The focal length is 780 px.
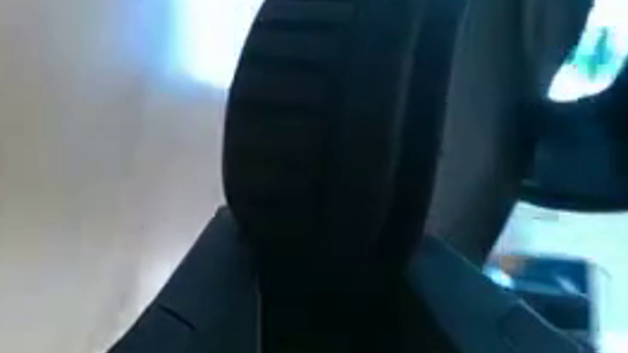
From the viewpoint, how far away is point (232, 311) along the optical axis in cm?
7.5

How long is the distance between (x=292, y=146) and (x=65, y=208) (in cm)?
12.4

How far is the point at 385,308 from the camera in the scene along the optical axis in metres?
0.083

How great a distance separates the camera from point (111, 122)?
216mm

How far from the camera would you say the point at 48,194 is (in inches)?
7.34

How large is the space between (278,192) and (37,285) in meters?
0.118

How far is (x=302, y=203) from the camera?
0.287 feet

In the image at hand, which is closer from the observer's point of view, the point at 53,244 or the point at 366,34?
the point at 366,34

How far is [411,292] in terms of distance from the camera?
0.080 m

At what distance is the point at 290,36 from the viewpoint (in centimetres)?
9.1

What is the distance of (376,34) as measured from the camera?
89 mm

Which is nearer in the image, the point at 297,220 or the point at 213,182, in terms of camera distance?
the point at 297,220

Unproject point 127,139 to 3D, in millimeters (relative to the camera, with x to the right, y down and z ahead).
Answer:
(-56, -11, 228)

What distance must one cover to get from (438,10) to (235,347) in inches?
1.85

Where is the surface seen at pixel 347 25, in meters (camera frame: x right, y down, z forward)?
(0.004, -0.018, 0.090)

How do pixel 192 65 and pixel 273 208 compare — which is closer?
pixel 273 208

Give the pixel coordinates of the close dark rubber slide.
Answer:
(473,91)
